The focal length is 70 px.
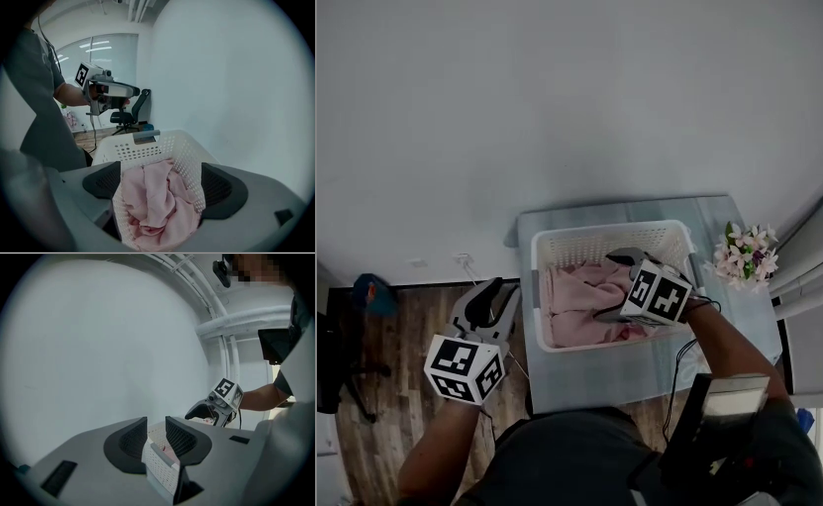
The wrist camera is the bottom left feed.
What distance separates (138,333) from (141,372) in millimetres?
287

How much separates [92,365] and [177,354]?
0.688m

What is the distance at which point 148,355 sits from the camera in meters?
0.518

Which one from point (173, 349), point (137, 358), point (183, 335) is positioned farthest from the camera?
point (183, 335)

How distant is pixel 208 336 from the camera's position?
3.339ft

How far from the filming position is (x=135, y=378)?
18.37 inches

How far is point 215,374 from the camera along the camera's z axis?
3.919 ft

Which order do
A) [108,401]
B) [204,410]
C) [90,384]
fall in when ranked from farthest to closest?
[108,401] > [90,384] > [204,410]

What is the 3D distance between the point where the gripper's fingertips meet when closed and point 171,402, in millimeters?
585

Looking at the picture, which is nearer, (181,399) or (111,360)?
(111,360)

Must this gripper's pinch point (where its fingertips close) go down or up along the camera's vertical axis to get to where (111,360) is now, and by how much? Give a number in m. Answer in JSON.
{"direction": "up", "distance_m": 0.169}

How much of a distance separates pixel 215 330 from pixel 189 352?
0.671 metres

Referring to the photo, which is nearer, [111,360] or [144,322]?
[111,360]

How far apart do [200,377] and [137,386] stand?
0.953 metres

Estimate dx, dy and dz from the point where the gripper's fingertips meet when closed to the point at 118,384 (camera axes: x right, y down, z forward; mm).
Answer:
(-237, -33, 296)

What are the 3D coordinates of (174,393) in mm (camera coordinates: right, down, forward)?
(160, 116, 682)

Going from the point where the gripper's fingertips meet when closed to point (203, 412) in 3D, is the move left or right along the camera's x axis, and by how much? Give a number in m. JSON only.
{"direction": "right", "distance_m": 0.183}

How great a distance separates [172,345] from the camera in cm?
66.9

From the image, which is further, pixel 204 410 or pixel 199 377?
pixel 199 377

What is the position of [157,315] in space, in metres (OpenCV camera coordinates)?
(-0.002, -0.607, 0.565)

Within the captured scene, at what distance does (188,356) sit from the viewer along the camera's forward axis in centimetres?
82.9

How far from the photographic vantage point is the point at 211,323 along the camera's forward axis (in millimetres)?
780

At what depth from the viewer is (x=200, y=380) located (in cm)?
102.7

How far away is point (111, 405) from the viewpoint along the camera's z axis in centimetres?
37.9

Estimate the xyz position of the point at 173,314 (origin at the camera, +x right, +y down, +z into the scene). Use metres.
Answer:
(0.182, -0.773, 0.693)

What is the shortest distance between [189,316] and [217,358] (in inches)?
36.07

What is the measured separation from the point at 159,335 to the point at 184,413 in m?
0.860
